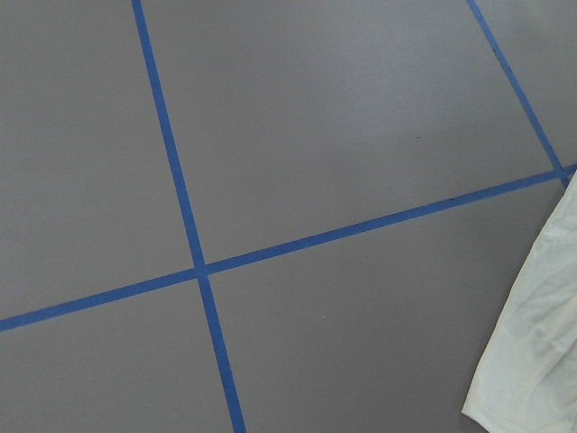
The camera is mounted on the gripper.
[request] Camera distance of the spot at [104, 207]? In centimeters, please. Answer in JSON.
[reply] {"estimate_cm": 40}
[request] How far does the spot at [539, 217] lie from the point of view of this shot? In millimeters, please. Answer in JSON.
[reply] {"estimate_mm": 440}
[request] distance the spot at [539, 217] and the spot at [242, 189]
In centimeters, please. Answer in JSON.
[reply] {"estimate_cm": 31}
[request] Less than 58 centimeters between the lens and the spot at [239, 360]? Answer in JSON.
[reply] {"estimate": true}
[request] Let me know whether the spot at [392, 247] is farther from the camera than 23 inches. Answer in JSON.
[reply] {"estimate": false}
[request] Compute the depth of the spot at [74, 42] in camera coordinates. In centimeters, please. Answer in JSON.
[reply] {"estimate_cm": 45}
